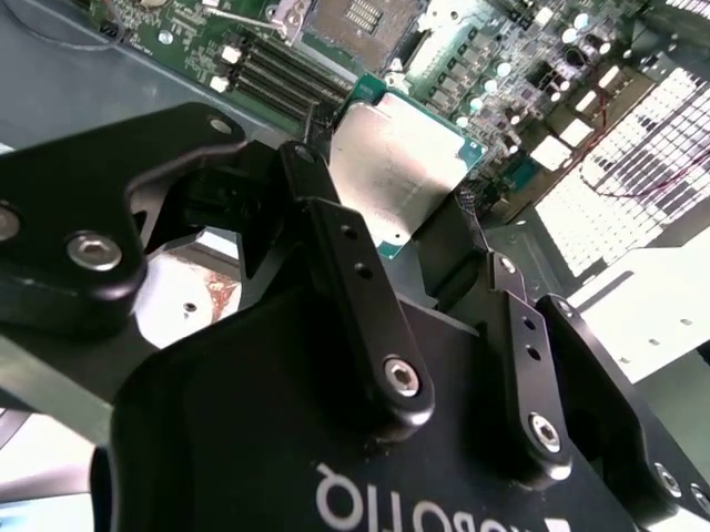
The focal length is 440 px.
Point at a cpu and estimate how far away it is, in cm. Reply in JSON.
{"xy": [393, 150], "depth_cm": 14.4}
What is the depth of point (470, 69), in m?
0.285
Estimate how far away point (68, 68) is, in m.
0.277
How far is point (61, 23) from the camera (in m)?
0.261
